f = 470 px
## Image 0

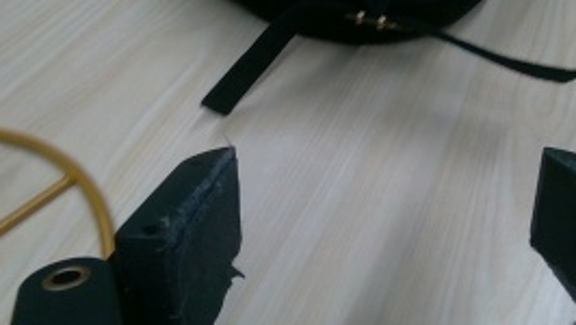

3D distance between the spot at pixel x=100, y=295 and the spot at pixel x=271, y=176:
12.5 centimeters
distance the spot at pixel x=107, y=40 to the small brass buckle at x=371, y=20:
12.8 centimeters
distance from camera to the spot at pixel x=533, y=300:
15.5 centimeters
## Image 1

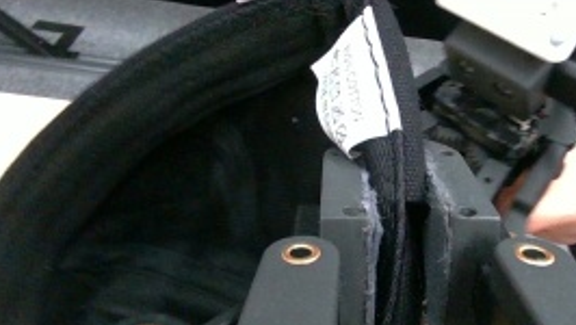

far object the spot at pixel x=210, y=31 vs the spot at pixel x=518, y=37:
the spot at pixel x=518, y=37
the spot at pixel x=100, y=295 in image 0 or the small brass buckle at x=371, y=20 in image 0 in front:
the spot at pixel x=100, y=295 in image 0
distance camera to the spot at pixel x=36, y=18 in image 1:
158.0 centimeters
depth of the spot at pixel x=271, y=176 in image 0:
18.9 centimeters
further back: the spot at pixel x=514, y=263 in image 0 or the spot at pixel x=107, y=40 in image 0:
the spot at pixel x=107, y=40 in image 0
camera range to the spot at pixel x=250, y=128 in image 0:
20.3 centimeters
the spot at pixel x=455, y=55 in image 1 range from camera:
20.7 centimeters
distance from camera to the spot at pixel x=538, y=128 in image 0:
19.4 centimeters
